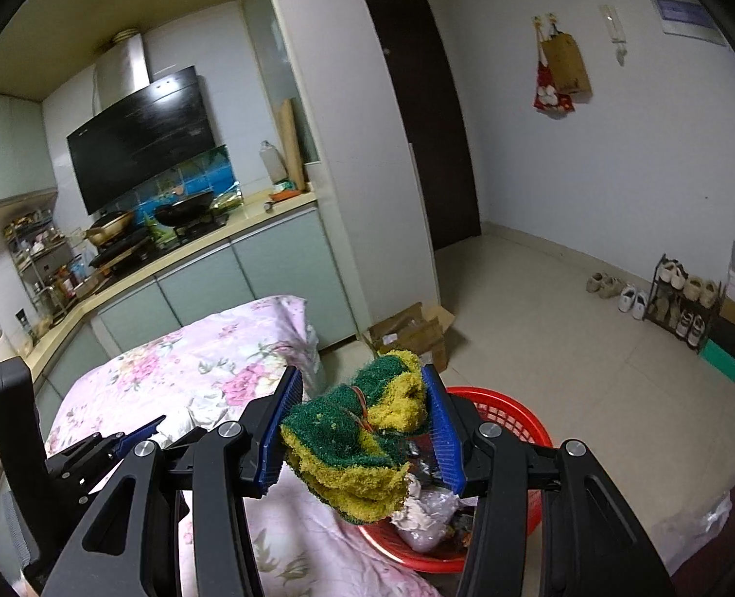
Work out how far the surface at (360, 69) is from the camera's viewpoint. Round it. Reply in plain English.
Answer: Looks like 0.8 m.
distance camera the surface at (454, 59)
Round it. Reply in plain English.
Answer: The depth is 1.6 m.
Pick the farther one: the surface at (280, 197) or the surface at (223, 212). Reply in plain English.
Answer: I think the surface at (223, 212).
